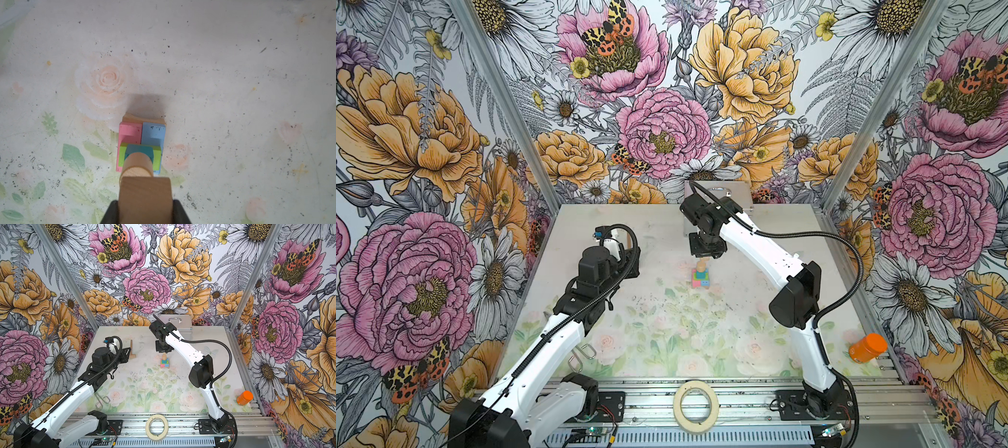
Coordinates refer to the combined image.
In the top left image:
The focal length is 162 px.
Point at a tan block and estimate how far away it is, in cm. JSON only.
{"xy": [145, 190], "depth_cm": 9.2}
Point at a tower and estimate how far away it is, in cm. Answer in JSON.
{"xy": [129, 131], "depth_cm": 20.2}
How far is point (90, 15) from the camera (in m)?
0.221
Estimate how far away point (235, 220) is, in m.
0.274
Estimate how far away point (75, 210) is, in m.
0.273
